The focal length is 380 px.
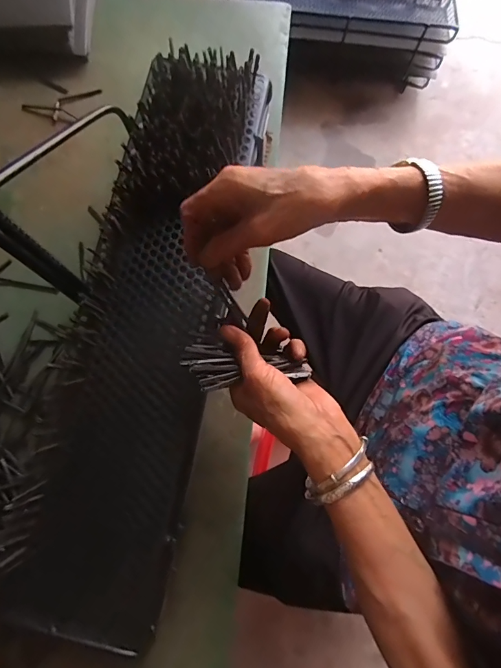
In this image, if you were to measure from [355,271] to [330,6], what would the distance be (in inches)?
35.09

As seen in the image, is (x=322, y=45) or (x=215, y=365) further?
(x=322, y=45)

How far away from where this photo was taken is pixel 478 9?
4.635 feet

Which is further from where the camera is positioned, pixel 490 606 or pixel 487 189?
pixel 487 189

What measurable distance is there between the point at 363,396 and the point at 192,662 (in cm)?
37.3

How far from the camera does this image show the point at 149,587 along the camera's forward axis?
0.383 metres

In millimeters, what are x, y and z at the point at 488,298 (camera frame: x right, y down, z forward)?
(711, -105, 1135)

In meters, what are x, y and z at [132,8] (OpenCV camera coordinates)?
(-0.178, -0.490, 0.572)

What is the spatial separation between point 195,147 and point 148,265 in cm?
13.0

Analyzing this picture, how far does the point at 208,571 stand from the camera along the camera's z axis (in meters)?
0.422

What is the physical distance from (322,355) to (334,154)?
0.980 meters

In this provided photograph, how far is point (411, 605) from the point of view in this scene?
0.889ft

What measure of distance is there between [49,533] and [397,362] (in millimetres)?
442

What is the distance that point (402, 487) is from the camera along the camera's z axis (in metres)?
0.369

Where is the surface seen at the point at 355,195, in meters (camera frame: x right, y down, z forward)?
(0.081, -0.107, 0.294)

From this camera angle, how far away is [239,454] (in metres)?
0.440

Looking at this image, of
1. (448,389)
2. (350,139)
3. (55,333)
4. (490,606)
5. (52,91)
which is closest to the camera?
(490,606)

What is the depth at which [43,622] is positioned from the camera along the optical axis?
32.6cm

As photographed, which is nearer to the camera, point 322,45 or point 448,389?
point 448,389

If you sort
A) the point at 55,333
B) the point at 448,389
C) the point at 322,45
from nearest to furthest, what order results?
the point at 448,389, the point at 55,333, the point at 322,45

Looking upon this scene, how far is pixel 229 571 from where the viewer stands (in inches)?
16.80

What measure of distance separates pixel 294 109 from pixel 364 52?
0.835 ft

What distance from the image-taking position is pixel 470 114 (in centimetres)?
133.0
